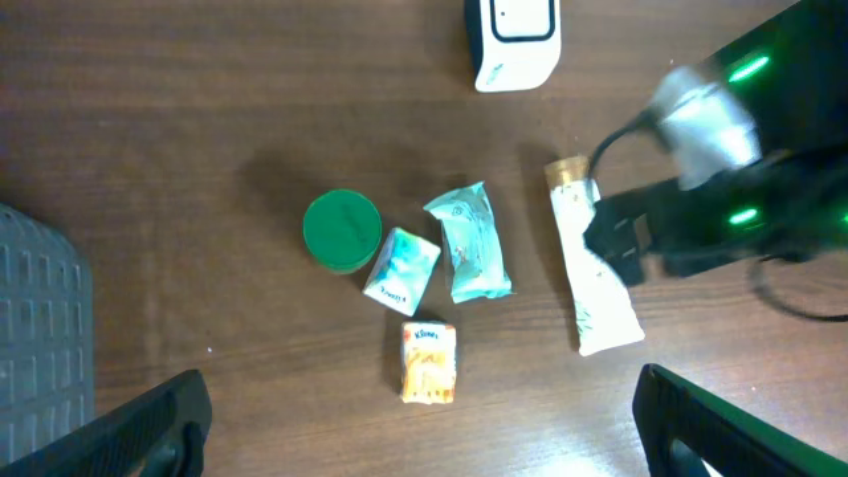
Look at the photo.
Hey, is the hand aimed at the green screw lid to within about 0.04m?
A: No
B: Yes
A: No
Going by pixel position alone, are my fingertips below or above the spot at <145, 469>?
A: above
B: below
A: above
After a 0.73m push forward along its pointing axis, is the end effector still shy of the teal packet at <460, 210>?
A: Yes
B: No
B: No
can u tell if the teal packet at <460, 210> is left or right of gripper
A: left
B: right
B: right
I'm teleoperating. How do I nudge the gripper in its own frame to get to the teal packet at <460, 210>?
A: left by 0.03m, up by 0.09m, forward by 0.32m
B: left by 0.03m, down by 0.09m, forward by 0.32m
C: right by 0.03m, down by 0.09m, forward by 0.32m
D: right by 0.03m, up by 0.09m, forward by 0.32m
C: right by 0.03m, down by 0.09m, forward by 0.32m
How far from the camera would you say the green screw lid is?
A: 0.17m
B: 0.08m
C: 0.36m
C: 0.36m
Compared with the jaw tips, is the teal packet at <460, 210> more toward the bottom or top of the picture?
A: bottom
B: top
B: top
